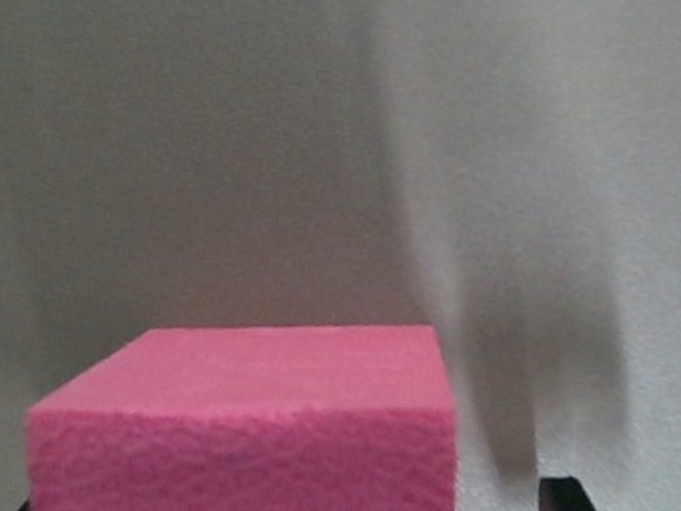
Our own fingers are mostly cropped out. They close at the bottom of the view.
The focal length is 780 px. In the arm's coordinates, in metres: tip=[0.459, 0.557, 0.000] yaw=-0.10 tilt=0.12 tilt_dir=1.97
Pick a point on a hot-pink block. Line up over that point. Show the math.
Hot-pink block: at (243, 507)
Going straight down, the gripper lands at: (312, 491)
Gap right in the picture ≈ -0.002 m
Gap up in the picture ≈ 0.021 m (measured in the arm's xy plane; from this camera angle, the point appears below the landing spot)
Picture right, in the arm's axes = (cos(yaw), sin(yaw)) = (cos(-0.10), sin(-0.10)) = (0.995, -0.100)
Picture up, in the arm's axes = (-sin(yaw), cos(yaw)) = (0.100, 0.995)
Move = gap right · picture right + gap up · picture up = -0.002 · (0.995, -0.100) + 0.021 · (0.100, 0.995) = (0.000, 0.021) m
Target = tip + move = (0.459, 0.557) + (0.000, 0.021) = (0.459, 0.578) m
Distance to move = √(0.000² + 0.021²) = 0.021 m
Already lined up (within 0.02 m)? 0.021 ≥ 0.02, so no
